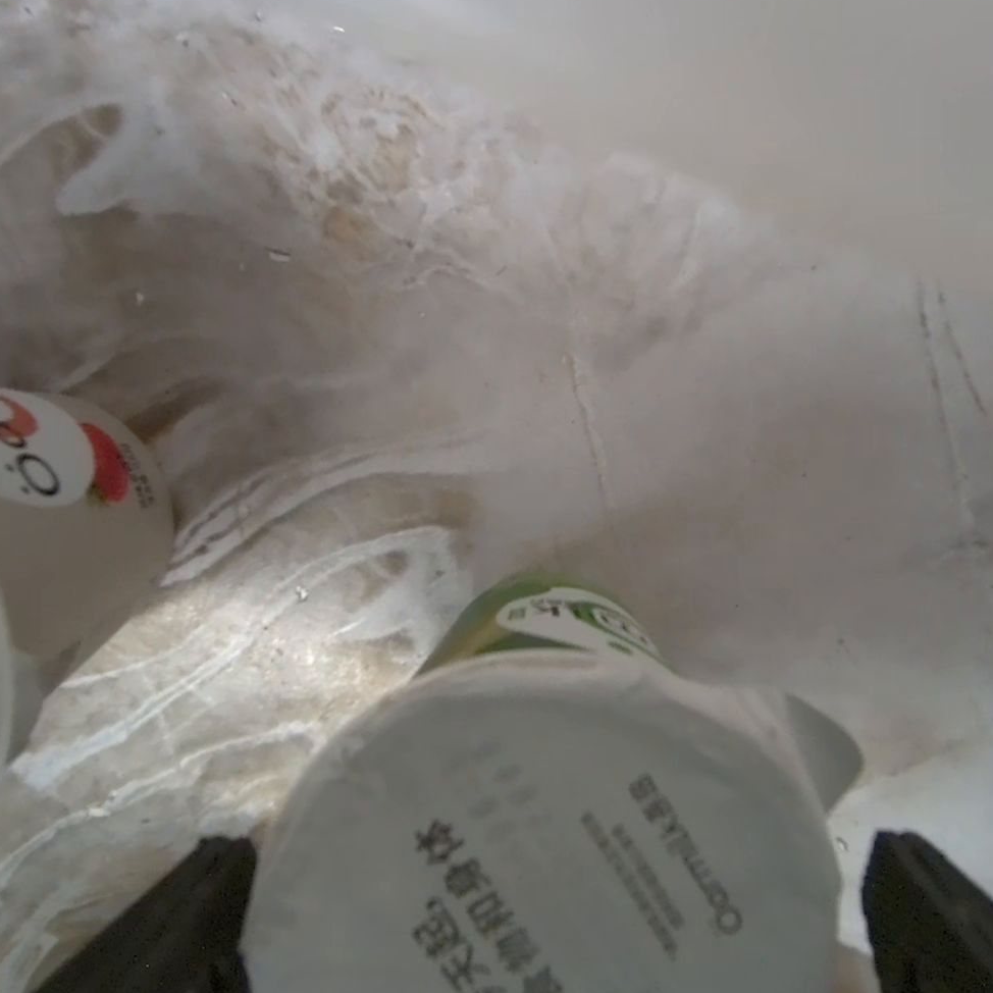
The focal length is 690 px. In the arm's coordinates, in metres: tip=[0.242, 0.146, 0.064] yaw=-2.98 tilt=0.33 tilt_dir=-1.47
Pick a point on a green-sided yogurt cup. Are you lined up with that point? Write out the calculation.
Green-sided yogurt cup: at (532, 918)
Going straight down, the gripper lands at: (571, 872)
Offset right in the image ≈ -0.004 m
Offset up in the image ≈ 0.004 m
Image right, in the arm's axes = (cos(yaw), sin(yaw)) = (cos(-2.98), sin(-2.98)) = (-0.987, -0.161)
Image up, in the arm's axes = (-sin(yaw), cos(yaw)) = (0.161, -0.987)
Move = offset right * image right + offset up * image up = -0.004 * (-0.987, -0.161) + 0.004 * (0.161, -0.987) = (0.005, -0.003) m
Goal = tip + move = (0.242, 0.146) + (0.005, -0.003) = (0.247, 0.143) m
Distance to move = sqrt(0.005^2 + (-0.003)^2) = 0.006 m
Lined up (within 0.02 m)? 0.006 < 0.02, so yes
